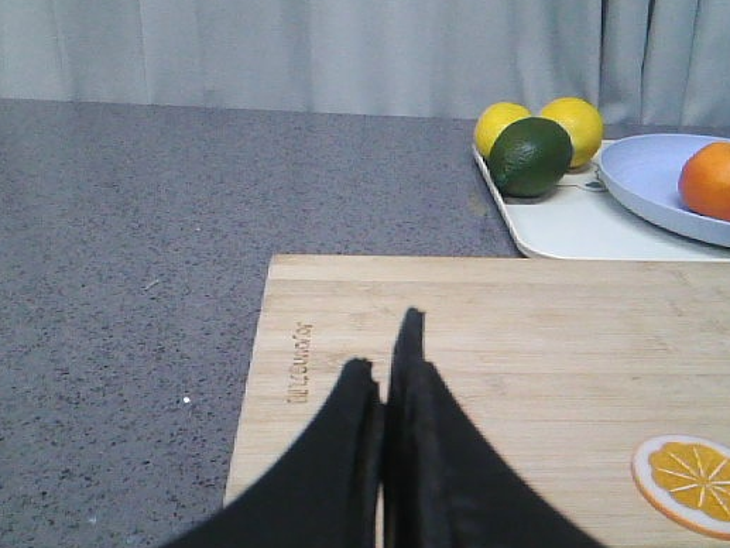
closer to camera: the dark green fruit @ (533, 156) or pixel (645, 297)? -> Pixel (645, 297)
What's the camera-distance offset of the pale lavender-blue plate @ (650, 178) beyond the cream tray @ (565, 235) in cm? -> 10.8 centimetres
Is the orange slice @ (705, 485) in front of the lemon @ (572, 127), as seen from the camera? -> Yes
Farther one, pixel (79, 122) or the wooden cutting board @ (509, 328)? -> Pixel (79, 122)
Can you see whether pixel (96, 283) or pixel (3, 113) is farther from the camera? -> Pixel (3, 113)
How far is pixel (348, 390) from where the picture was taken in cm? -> 11.0 centimetres
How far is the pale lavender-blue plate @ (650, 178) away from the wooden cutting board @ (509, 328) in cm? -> 34.4 centimetres
